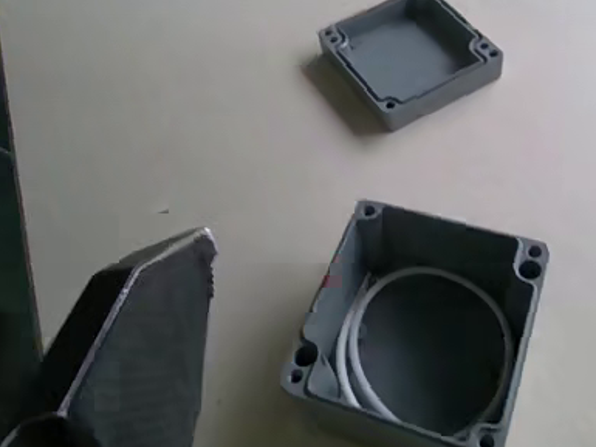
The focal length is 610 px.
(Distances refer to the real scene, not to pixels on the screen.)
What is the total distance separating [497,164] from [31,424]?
9.70 inches

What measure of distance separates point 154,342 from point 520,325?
15.3cm

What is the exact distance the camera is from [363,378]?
8.39 inches

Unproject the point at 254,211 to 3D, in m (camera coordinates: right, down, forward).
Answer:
(-0.019, -0.006, 0.284)

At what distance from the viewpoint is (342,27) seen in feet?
1.057

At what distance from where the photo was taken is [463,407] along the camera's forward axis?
208 millimetres

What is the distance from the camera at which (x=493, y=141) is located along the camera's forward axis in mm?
283

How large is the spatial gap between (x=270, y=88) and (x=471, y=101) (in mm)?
108

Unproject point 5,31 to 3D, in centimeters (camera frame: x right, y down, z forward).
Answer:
(-18.2, -12.0, 38.8)

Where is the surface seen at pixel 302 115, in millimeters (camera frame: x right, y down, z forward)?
(3, -56, 312)

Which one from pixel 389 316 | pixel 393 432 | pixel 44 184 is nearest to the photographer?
pixel 393 432

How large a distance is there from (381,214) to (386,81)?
0.120m

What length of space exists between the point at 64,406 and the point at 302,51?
298mm

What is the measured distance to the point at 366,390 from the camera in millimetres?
210

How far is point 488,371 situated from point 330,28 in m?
0.197

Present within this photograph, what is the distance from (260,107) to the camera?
0.320m

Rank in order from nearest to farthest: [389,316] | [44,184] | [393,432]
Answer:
[393,432]
[389,316]
[44,184]

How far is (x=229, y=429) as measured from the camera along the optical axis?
0.224 m

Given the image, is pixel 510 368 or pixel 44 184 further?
pixel 44 184

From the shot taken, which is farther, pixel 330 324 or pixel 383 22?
pixel 383 22

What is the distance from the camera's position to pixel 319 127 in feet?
1.003

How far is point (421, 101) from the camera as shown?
290mm
